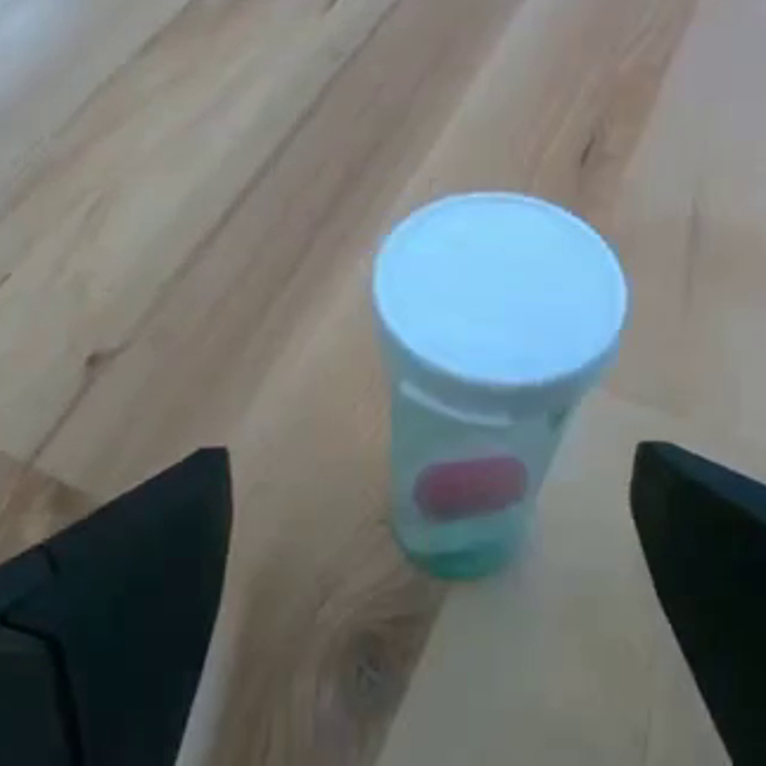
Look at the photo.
Prompt: I'd like to know the vertical offset, gripper frame, from my fingers' line to the white cap seen at x=499, y=271.
Response: up 35 millimetres

Prompt: Tell me the sideways offset of the white cap seen at x=499, y=271 relative to the end effector.
Response: right 5 millimetres

